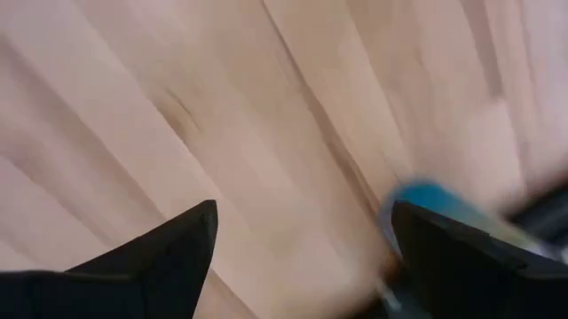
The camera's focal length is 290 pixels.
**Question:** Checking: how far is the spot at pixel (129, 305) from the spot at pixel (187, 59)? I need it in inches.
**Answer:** 6.3 inches

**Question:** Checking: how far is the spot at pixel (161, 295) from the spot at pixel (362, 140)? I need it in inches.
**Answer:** 7.5 inches

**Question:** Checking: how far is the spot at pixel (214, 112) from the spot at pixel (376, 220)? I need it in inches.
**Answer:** 6.5 inches

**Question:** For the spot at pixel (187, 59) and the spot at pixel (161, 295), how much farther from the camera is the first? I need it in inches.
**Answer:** 4.6 inches

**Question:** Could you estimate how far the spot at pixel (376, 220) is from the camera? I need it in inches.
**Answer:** 10.0 inches

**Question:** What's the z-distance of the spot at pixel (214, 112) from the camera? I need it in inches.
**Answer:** 7.8 inches

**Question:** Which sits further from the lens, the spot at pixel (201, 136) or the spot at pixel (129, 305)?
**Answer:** The spot at pixel (201, 136)

